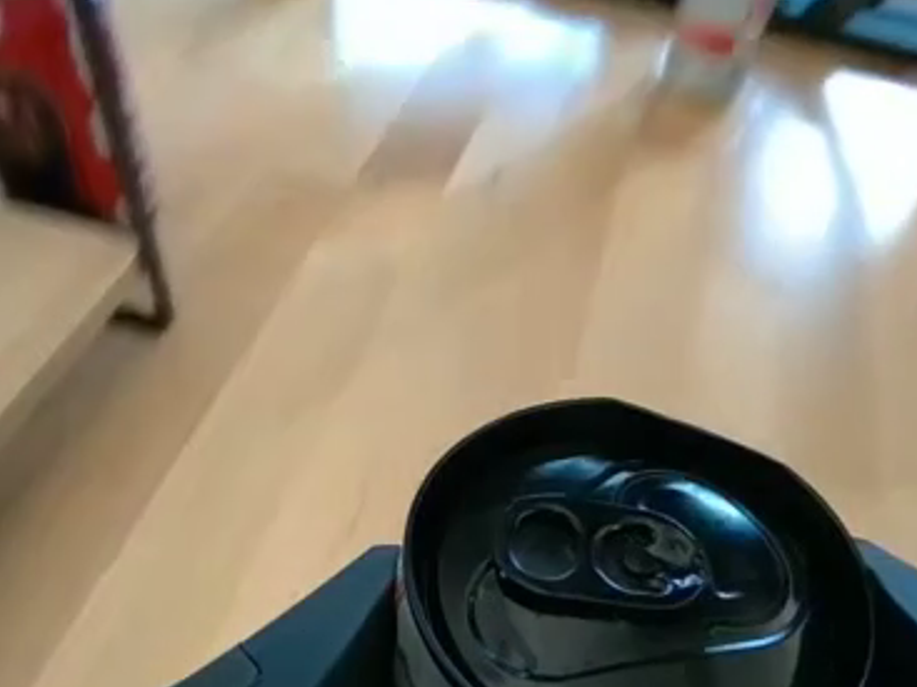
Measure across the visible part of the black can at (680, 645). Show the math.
Actual span ≈ 4.8 cm
Edge pixels: (402, 636), (871, 652)
Span in pixels = √((871 − 402)² + (652 − 636)²) = 469 px
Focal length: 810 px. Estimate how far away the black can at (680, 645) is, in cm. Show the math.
Distance = focal length × actual span ÷ span in pixels = 810 × 4.8 ÷ 469 = 8.3 cm
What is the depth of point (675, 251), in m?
0.435
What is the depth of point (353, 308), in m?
0.376
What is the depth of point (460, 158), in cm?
46.3
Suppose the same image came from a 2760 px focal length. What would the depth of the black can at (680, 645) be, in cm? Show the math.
Distance = focal length × actual span ÷ span in pixels = 2760 × 4.8 ÷ 469 = 28.2 cm
